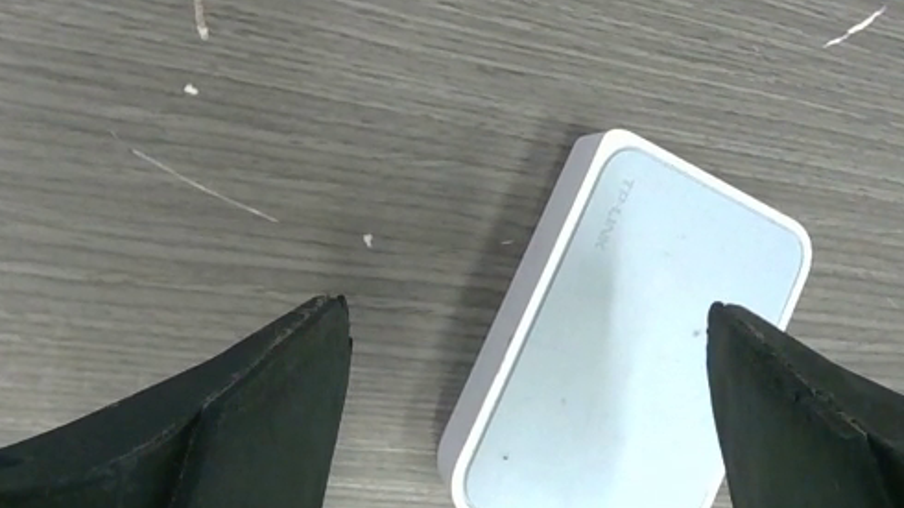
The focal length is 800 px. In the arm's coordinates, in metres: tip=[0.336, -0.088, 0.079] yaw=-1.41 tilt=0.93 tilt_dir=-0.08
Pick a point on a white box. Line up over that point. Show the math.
White box: at (580, 462)
Where the gripper would land: (455, 300)
Gap right in the picture ≈ 0.027 m
Gap up in the picture ≈ -0.040 m
Picture right, in the arm's axes = (cos(yaw), sin(yaw)) = (cos(-1.41), sin(-1.41)) = (0.160, -0.987)
Picture up, in the arm's axes = (-sin(yaw), cos(yaw)) = (0.987, 0.160)
Move = gap right × picture right + gap up × picture up = 0.027 × (0.160, -0.987) + (-0.040) × (0.987, 0.160) = (-0.035, -0.033) m
Target = tip + move = (0.336, -0.088) + (-0.035, -0.033) = (0.301, -0.121) m
Distance to move = √((-0.035)² + (-0.033)²) = 0.048 m
Lined up to begin with (within 0.02 m)? 0.048 ≥ 0.02, so no
